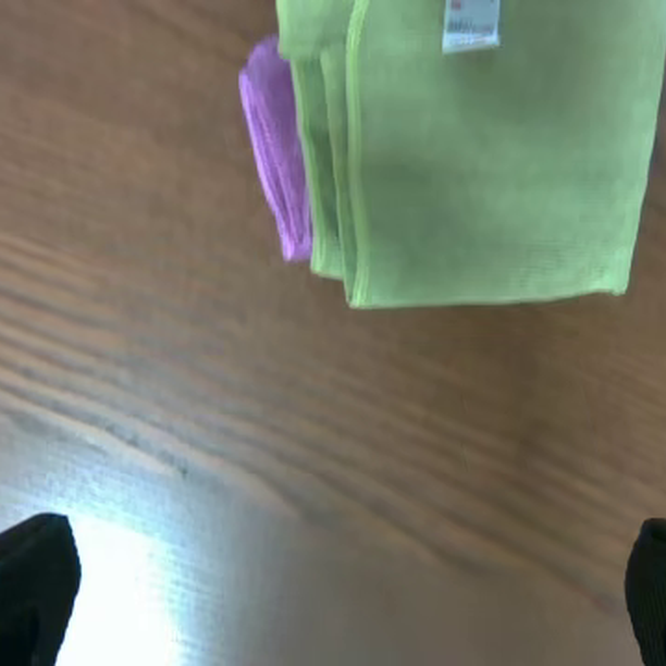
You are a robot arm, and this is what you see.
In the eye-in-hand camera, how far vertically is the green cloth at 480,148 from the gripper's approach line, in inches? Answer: up by 1.3
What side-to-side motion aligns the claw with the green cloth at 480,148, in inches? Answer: right by 2.1
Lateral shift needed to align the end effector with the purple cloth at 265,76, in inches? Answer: left by 1.3
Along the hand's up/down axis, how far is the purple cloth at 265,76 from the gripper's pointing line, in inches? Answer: up by 2.3
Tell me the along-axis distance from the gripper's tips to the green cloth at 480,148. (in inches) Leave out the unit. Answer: 7.1
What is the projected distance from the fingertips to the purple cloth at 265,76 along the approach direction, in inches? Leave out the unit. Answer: 7.7
